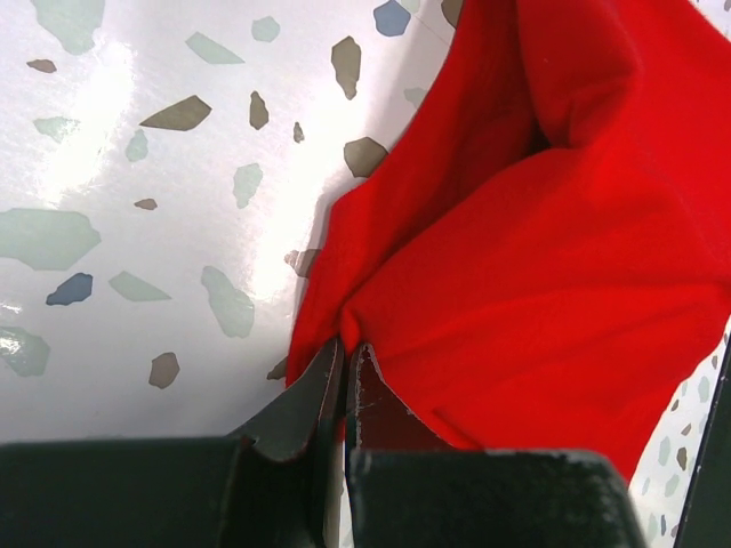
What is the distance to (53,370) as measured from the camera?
0.112m

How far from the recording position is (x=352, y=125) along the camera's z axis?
0.149m

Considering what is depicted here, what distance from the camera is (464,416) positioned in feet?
0.583

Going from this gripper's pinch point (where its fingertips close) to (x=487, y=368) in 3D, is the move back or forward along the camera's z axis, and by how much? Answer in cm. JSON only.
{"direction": "forward", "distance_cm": 2.0}

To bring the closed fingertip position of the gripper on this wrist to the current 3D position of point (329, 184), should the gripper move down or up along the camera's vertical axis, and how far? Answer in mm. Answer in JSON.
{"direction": "up", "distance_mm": 55}

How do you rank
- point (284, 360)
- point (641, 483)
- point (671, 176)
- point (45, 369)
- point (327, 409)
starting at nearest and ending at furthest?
point (327, 409), point (45, 369), point (284, 360), point (671, 176), point (641, 483)

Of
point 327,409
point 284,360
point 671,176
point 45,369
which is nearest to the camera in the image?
point 327,409

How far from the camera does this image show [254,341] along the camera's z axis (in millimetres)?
139

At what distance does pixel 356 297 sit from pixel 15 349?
0.301ft

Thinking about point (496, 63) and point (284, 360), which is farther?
point (496, 63)

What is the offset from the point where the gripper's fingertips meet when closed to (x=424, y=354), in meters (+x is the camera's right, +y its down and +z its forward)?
(0.026, 0.003, 0.009)

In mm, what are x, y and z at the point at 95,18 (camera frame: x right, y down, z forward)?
(-69, -65, 110)

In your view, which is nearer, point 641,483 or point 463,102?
point 463,102

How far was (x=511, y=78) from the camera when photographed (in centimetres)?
17.3

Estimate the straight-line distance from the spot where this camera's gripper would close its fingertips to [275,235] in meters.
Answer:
0.044

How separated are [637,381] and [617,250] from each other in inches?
3.15

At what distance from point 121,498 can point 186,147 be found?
0.366 ft

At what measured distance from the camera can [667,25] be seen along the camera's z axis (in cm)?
19.3

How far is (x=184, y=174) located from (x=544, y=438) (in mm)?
182

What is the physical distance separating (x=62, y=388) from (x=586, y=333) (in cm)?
18.0

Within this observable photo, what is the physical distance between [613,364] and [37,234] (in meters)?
0.218

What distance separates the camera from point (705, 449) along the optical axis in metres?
0.316

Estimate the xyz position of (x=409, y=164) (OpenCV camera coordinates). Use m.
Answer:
(0.013, -0.040, 0.156)

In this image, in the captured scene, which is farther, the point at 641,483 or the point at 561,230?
the point at 641,483

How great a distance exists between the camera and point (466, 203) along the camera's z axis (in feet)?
0.521

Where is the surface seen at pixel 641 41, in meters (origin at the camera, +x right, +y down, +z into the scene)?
(0.114, -0.100, 0.186)

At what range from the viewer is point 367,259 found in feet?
0.495
